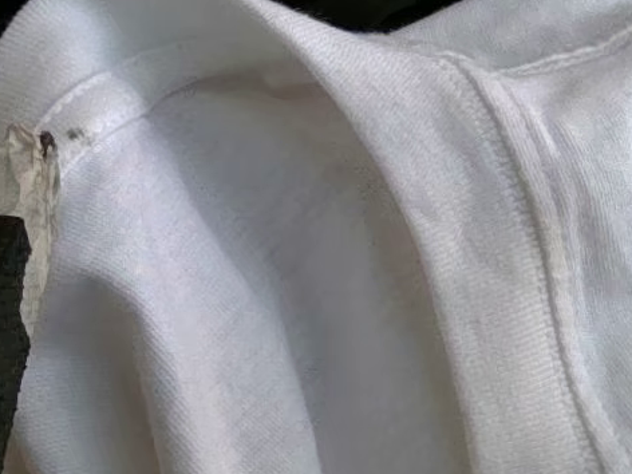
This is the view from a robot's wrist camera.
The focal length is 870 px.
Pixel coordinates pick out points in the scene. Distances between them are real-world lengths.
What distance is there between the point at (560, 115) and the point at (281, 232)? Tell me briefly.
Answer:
1.9 inches
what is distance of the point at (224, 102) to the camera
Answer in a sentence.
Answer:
That's 5.2 inches.
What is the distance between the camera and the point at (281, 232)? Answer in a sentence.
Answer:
It's roughly 5.1 inches from the lens.
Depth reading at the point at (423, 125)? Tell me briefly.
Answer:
Maybe 5.0 inches.
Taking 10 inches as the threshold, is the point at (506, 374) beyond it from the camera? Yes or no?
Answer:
no
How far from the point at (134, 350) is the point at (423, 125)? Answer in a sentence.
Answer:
I'd say 2.0 inches.
